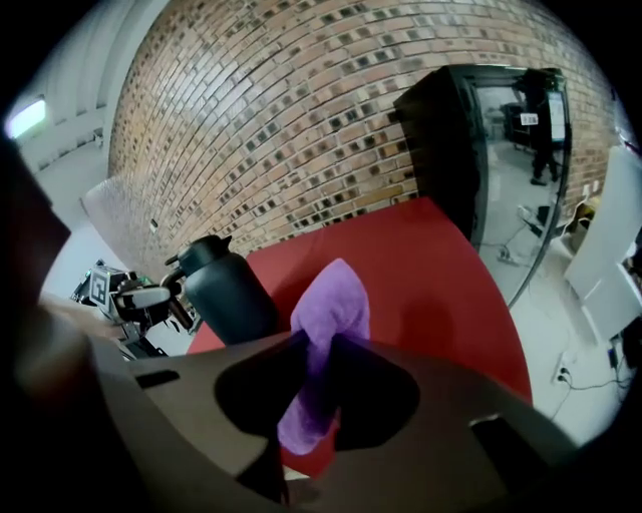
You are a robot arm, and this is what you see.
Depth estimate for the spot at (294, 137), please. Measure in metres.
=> 0.546m from the camera.
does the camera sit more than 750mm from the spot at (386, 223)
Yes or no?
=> No
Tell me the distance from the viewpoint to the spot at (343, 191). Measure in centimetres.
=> The camera is 68.1cm from the spot at (343, 191).
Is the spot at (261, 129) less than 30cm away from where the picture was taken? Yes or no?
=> No
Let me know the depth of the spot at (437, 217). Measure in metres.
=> 0.308m from the camera.
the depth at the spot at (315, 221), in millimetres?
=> The camera is 823mm from the spot at (315, 221).
